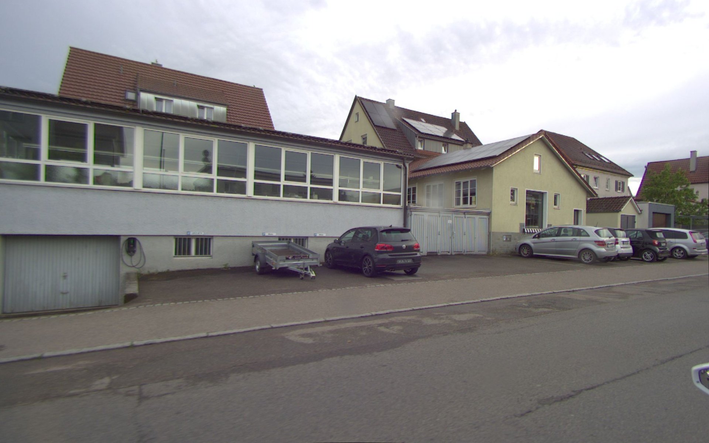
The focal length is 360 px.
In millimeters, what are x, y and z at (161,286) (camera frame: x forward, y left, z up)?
(8865, 4758, -1454)

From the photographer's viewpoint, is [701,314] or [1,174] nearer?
[701,314]

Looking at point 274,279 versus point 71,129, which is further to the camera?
point 71,129

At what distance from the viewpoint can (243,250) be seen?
12.8 metres

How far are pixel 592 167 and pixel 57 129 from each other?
43175 millimetres

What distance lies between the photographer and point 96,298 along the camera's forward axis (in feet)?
35.8

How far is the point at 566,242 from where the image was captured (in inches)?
636

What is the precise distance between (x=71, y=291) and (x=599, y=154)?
163 feet

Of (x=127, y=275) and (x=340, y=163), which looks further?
(x=340, y=163)

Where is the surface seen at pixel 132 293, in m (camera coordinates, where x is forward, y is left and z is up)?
(7.66, 4.75, -1.40)

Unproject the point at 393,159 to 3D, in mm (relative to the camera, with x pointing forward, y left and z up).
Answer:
(16047, -1593, 2740)

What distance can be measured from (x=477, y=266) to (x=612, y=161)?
39.5 metres

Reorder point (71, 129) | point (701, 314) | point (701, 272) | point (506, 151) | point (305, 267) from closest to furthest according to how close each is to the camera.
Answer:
point (701, 314), point (305, 267), point (701, 272), point (71, 129), point (506, 151)

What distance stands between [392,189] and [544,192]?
10.2m

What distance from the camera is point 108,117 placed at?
35.0 ft

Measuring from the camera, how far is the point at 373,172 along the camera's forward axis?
1822 cm

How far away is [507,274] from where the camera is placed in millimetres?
11397

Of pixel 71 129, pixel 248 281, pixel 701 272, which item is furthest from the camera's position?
pixel 71 129

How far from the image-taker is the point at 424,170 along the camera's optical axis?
2268cm

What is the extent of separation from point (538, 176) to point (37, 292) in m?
22.5

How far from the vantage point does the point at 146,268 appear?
36.9 feet

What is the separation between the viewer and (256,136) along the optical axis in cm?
1285

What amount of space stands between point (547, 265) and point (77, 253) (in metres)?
15.8
